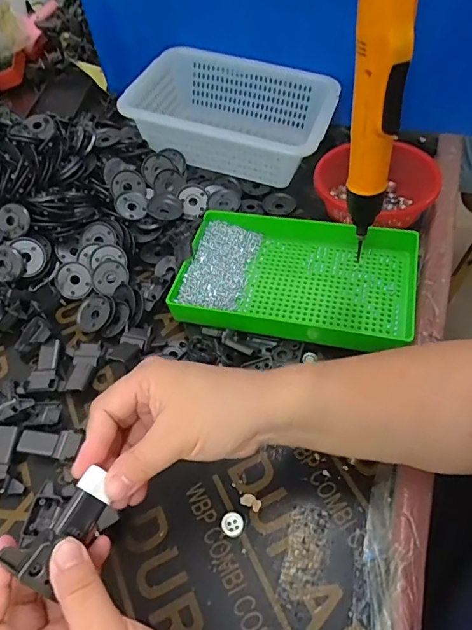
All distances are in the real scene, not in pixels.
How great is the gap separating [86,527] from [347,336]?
0.275 meters

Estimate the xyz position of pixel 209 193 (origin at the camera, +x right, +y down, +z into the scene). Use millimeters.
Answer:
(-34, -156, 593)

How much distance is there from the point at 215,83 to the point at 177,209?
24.9 centimetres

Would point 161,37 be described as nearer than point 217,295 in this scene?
No

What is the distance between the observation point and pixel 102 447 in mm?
294

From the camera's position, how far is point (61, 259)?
1.759 feet

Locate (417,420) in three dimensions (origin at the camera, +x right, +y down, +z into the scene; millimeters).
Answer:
(130, 76, 330)

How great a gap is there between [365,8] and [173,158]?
0.362m

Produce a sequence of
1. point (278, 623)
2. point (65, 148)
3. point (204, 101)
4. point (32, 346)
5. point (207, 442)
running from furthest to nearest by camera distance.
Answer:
1. point (204, 101)
2. point (65, 148)
3. point (32, 346)
4. point (278, 623)
5. point (207, 442)

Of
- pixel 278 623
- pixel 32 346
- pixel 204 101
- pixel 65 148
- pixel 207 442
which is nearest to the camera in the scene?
pixel 207 442

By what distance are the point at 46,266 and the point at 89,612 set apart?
1.259 ft

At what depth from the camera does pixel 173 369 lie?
304mm

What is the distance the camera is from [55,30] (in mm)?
946

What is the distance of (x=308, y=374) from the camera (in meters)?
0.317

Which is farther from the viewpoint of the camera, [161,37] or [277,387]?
[161,37]

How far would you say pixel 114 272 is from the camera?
532 mm

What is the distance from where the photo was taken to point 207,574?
356mm

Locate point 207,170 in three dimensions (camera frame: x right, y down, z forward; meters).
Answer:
(-0.039, -0.197, 0.627)

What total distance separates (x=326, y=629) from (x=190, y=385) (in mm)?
203

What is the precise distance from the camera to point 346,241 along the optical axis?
524mm

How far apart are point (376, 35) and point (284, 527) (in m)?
0.362

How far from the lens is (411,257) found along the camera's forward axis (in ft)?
1.658

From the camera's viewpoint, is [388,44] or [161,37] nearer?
[388,44]
